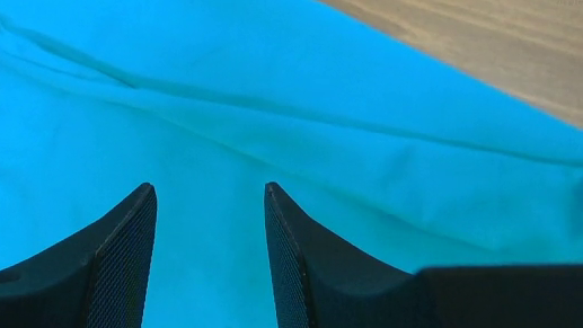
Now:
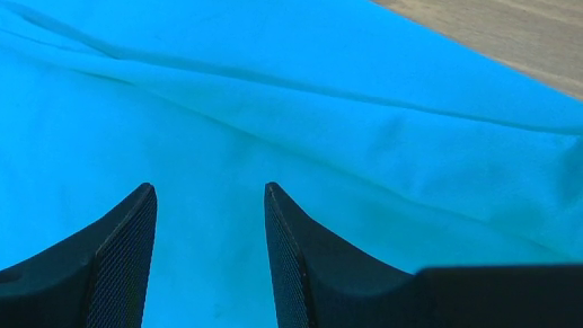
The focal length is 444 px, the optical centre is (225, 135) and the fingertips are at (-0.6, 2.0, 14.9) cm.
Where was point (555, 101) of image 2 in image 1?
[564, 133]
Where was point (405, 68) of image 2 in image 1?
[415, 98]
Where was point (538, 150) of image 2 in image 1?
[547, 181]
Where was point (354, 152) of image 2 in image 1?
[366, 181]
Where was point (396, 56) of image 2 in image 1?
[407, 87]
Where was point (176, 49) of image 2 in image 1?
[189, 77]
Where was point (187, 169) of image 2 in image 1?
[198, 193]
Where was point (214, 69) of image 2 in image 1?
[227, 98]
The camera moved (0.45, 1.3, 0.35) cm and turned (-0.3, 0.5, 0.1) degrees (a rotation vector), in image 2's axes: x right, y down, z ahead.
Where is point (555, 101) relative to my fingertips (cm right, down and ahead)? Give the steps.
Match in image 1: (564, 133)
Lens distortion: small
With the camera's turn undone = (564, 133) rotated by (0.3, -0.5, -0.1) degrees = (558, 130)
Parallax in y = 130 - 101 = 29 px
Pixels from centre = 130 - 135 = -5 px
Depth = (focal length * move down - pixels from centre * move ahead) / parallax = (444 * 1.3 - (-5) * 0.35) / 29 = (577.2 - (-1.75)) / 29 = 578.95 / 29 = 20.0 cm
Right of the camera: about 15.1 cm
Down from the camera: about -1.6 cm
Offset = (right, down, depth) - fingertips = (15.1, -1.6, 20.0) - (-0.6, 2.0, 14.9) = (15.7, -3.6, 5.1) cm
Would closing now pinch that exact spot? no
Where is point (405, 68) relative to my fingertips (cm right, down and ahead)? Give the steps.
Match in image 1: (415, 98)
Lens distortion: small
With the camera's turn undone = (415, 98) rotated by (0.3, -0.5, -0.1) degrees = (410, 95)
Parallax in y = 95 - 68 = 27 px
Pixels from centre = 95 - 135 = -40 px
Depth = (focal length * move down - pixels from centre * move ahead) / parallax = (444 * 1.3 - (-40) * 0.35) / 27 = (577.2 - (-14)) / 27 = 591.2 / 27 = 21.9 cm
Right of the camera = (x - centre x) * depth / focal length = (405 - 225) * 21.9 / 444 = 8.9 cm
Down from the camera = (y - centre y) * depth / focal length = (68 - 135) * 21.9 / 444 = -3.3 cm
Offset = (right, down, depth) - fingertips = (8.9, -3.3, 21.9) - (-0.6, 2.0, 14.9) = (9.5, -5.3, 7.0) cm
Would closing now pinch that exact spot? no
